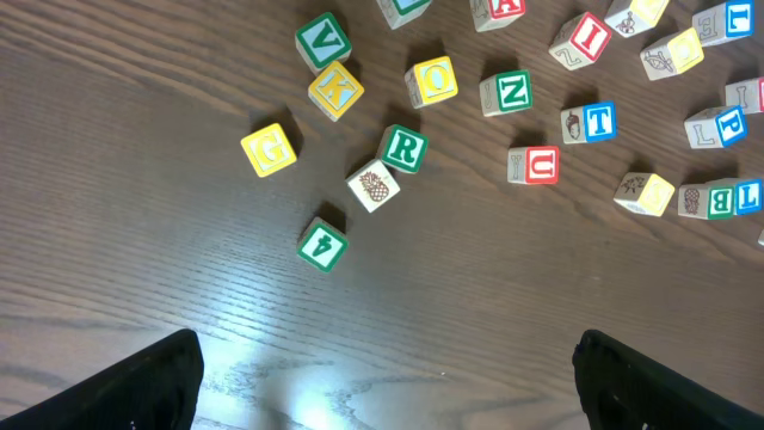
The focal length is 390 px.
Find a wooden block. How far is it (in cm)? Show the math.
Location: (581, 40)
Endpoints: (562, 27), (599, 57)
Apparent size = sqrt((599 - 562)^2 + (57 - 27)^2) = 48 px
Physical size: about 4.1 cm
Depth = focal length * physical size / apparent size = 390 * 4.1 / 48 = 33.3 cm
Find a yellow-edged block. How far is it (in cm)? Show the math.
Location: (336, 91)
Endpoints: (319, 106), (350, 75)
Apparent size = sqrt((350 - 319)^2 + (106 - 75)^2) = 44 px
Physical size: about 3.2 cm
Depth = focal length * physical size / apparent size = 390 * 3.2 / 44 = 28.4 cm
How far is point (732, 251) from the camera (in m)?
0.406
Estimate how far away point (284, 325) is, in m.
0.327
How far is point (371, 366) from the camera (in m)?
0.346
